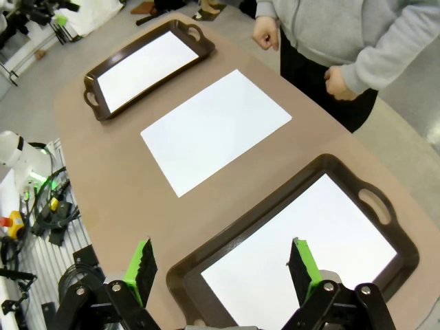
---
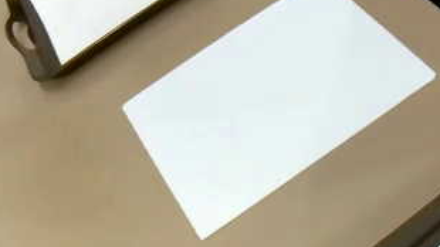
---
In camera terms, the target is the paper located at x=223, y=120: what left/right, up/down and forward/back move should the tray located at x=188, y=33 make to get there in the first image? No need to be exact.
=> 113 mm right, 342 mm down, 176 mm back
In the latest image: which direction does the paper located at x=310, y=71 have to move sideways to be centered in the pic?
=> Left
